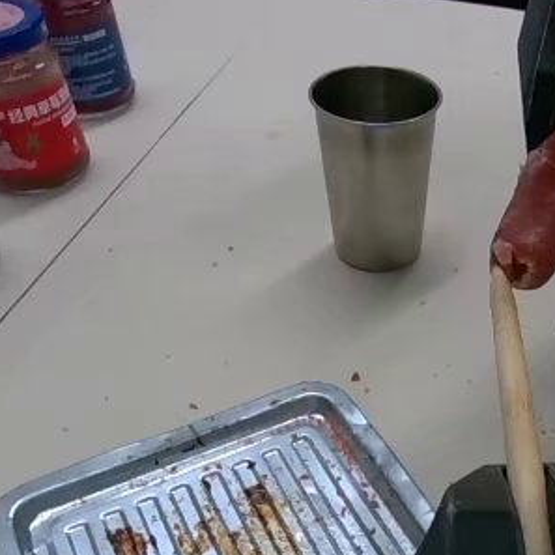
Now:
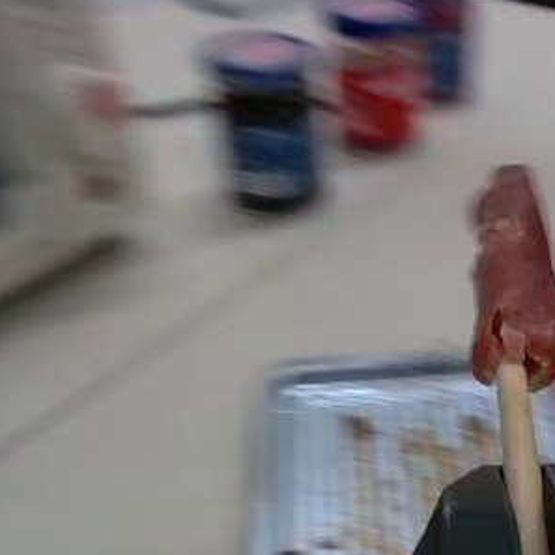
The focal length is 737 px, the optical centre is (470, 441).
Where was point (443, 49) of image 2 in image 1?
[87, 50]
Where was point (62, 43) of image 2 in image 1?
out of view
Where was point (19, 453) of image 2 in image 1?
out of view
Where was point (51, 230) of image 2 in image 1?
out of view
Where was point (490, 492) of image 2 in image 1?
on the gripper
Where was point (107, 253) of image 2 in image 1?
out of view
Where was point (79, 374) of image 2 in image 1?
out of view
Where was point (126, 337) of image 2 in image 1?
out of view
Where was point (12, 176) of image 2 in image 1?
out of view
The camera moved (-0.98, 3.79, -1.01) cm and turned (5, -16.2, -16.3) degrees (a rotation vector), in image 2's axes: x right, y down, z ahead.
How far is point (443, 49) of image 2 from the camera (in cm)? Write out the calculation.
Match in image 1: (87, 50)
Lens distortion: too large to triangulate
Depth by eye: about 48.7 cm
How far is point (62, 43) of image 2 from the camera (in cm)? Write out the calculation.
Match in image 1: out of view, so can't triangulate
Depth by eye: about 28.1 cm
